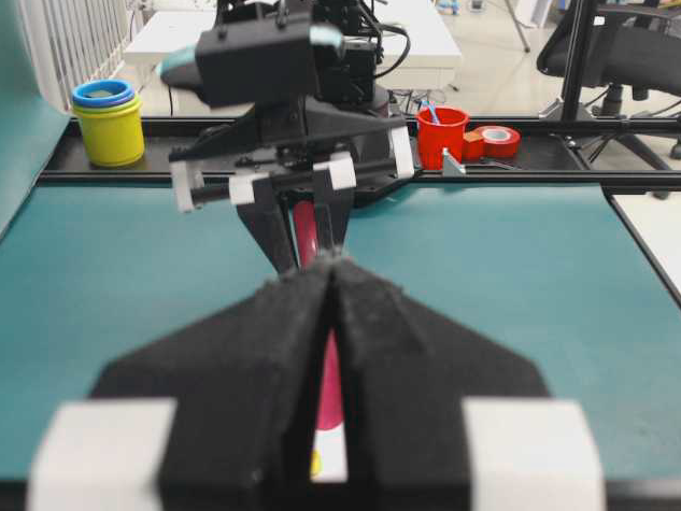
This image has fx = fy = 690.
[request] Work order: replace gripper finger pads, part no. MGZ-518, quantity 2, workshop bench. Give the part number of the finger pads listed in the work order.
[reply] The part number of the finger pads is MGZ-518.
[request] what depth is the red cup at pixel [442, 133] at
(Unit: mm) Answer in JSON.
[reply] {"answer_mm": 827}
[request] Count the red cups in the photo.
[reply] One red cup.
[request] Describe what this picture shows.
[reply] A black gripper in the foreground faces a robot arm across a teal tabletop, with colourful cups and a roll of red tape along the far edge and an office chair behind.
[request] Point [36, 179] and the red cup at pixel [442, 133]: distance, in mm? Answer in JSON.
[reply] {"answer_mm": 482}
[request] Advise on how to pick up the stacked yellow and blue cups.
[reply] Grip the outer yellow cup gently, keeping it upright.
